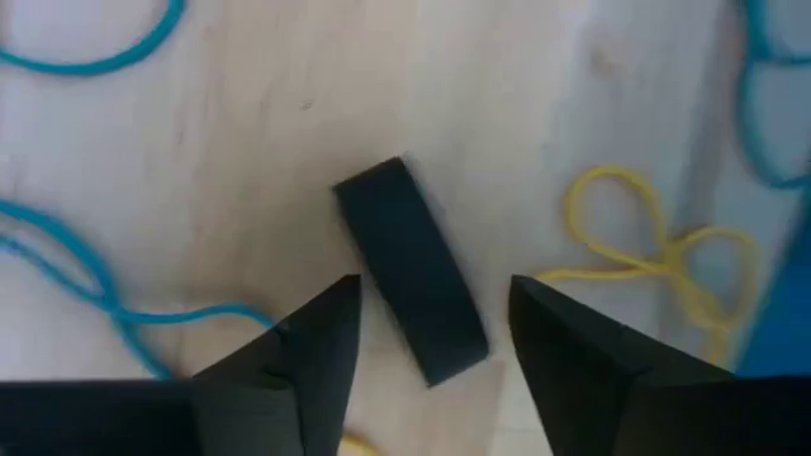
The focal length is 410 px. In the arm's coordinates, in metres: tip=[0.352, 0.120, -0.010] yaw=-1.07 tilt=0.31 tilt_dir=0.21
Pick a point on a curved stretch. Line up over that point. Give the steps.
Curved stretch: at (700, 304)
Spot straight below the gripper: (443, 298)
Gap right in the image ≈ 0.079 m
Gap up in the image ≈ -0.004 m
Image right, in the arm's axes = (cos(yaw), sin(yaw)) = (cos(-1.07), sin(-1.07)) = (0.480, -0.877)
Image up, in the arm's axes = (-sin(yaw), cos(yaw)) = (0.877, 0.480)
Move = gap right × image right + gap up × image up = 0.079 × (0.480, -0.877) + (-0.004) × (0.877, 0.480) = (0.034, -0.071) m
New position = tip + move = (0.352, 0.120) + (0.034, -0.071) = (0.386, 0.049) m
Length of the move = √(0.034² + (-0.071)²) = 0.079 m
Already lined up (within 0.02 m)? 0.079 ≥ 0.02, so no
